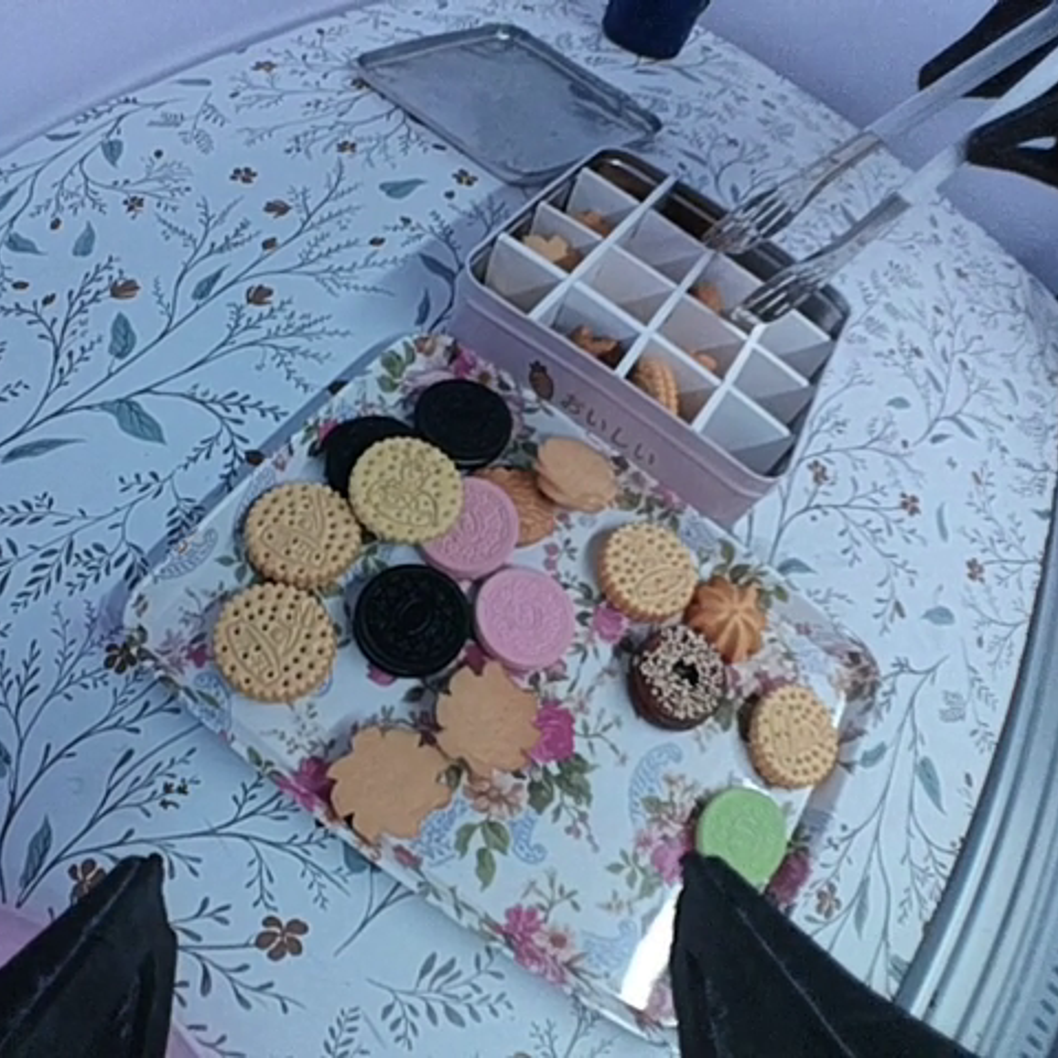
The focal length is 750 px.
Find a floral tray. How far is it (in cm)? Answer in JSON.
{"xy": [554, 860], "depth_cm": 27.0}
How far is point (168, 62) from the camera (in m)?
0.48
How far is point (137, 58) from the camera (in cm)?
46.6
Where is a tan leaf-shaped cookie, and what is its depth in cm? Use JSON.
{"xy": [486, 715], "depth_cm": 27.8}
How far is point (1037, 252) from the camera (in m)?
0.60
